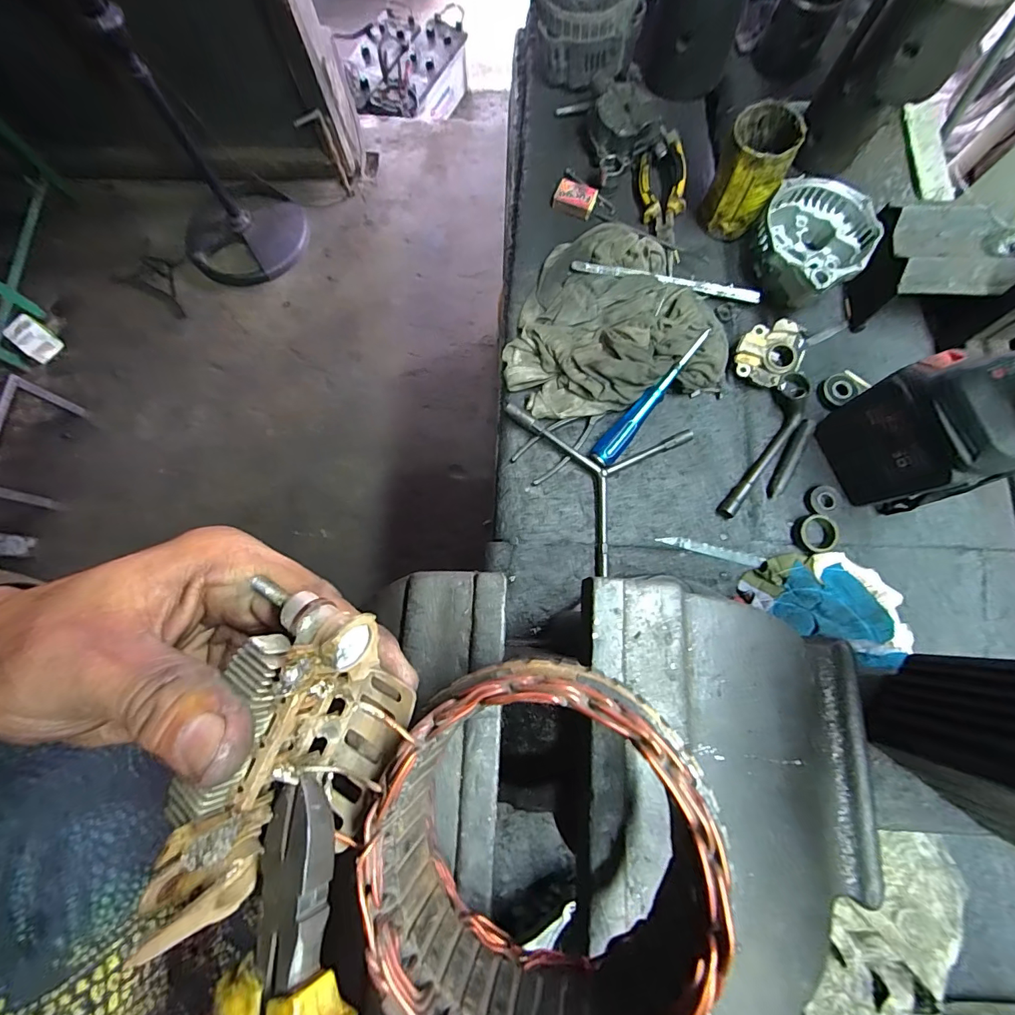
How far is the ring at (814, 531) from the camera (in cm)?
47.7
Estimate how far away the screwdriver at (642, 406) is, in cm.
50.1
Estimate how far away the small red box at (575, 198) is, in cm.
59.6
